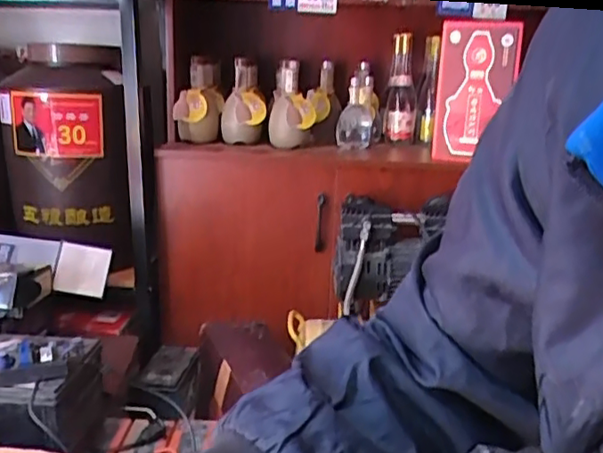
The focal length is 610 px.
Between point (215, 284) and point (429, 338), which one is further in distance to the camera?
point (215, 284)

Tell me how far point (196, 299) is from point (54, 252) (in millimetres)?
340

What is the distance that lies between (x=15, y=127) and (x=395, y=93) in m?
0.832

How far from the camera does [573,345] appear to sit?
0.250 m

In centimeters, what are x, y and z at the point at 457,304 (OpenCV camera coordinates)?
(8.3, 4.2, 32.8)

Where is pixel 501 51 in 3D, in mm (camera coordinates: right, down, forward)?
(392, -344, 1208)

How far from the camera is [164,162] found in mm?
1322

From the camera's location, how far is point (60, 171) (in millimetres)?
1243

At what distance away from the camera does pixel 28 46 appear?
1233mm

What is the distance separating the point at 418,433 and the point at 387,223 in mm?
814

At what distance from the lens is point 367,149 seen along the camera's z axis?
55.95 inches

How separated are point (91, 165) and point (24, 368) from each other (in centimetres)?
52.4

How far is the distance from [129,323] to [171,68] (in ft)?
1.917

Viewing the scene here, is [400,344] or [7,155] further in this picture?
[7,155]

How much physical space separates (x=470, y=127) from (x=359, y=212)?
0.313m

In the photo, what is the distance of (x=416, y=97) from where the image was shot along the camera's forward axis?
1.483 meters

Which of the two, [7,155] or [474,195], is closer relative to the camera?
[474,195]

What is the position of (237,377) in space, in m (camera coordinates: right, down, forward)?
(-0.116, 0.273, 1.110)

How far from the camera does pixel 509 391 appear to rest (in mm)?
348

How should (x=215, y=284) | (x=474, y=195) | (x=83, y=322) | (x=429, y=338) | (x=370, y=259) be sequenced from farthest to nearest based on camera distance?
(x=215, y=284), (x=83, y=322), (x=370, y=259), (x=429, y=338), (x=474, y=195)

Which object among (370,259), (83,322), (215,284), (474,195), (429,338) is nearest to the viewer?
(474,195)

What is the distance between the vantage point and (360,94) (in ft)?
4.650

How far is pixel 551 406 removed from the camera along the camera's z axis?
0.863 feet
